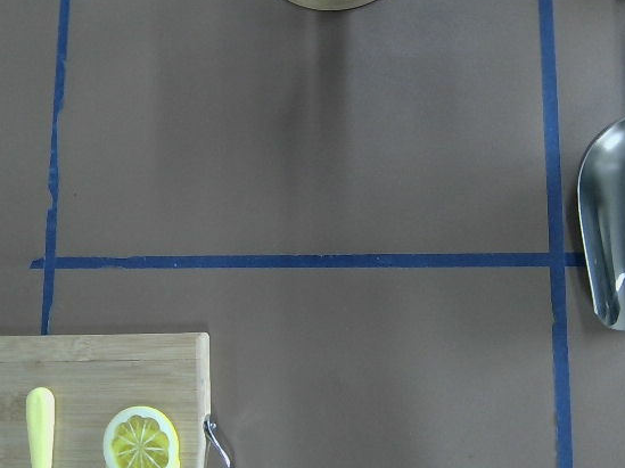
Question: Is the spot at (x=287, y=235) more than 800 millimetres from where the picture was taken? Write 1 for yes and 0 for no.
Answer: 0

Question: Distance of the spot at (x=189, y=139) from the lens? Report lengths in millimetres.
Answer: ~433 millimetres

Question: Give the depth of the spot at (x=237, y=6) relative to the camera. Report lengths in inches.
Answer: ~17.1 inches

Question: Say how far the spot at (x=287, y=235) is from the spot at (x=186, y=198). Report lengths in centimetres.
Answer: ~9.0 centimetres

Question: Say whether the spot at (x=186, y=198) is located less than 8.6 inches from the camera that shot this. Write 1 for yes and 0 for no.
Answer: 0

